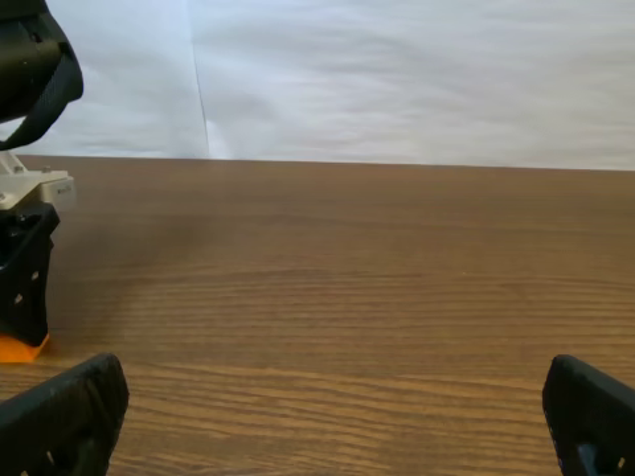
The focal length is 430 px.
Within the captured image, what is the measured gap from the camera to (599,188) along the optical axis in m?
0.540

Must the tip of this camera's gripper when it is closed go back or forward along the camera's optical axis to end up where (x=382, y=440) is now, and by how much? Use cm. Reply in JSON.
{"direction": "forward", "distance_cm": 16.4}

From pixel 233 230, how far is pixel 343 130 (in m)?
0.227

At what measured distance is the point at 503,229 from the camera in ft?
1.528

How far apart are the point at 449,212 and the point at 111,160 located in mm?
489

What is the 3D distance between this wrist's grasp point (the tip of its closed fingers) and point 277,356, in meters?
0.236

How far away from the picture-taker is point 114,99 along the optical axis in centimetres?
61.6

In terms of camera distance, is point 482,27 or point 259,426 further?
point 482,27

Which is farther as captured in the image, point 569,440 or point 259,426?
point 259,426

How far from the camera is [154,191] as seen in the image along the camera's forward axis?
0.565 meters

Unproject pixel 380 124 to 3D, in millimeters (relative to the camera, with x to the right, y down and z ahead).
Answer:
(86, -154, 589)

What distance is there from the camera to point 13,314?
0.282m

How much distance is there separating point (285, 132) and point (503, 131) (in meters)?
0.298

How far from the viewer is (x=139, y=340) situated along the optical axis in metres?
0.343

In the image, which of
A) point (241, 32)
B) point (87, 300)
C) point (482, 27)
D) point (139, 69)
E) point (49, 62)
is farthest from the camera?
point (139, 69)

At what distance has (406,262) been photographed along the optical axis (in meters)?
0.421

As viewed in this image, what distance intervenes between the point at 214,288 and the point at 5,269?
16.6 centimetres

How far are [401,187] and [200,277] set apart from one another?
0.282 m

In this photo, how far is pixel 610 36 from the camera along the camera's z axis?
1.626 feet

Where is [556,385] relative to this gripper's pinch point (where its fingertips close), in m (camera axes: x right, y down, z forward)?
(0.046, 0.000, -0.010)

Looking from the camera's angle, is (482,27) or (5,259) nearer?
(5,259)

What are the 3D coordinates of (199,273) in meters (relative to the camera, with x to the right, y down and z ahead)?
(-0.112, 0.033, 0.415)

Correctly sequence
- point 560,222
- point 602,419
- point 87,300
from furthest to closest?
point 560,222, point 87,300, point 602,419

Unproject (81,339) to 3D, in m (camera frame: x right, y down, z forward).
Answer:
(-0.186, 0.080, 0.346)

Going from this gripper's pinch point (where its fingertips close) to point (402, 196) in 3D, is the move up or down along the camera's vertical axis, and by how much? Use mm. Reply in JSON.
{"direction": "up", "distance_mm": 83}

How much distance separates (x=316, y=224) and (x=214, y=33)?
0.924ft

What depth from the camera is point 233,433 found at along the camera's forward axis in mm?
272
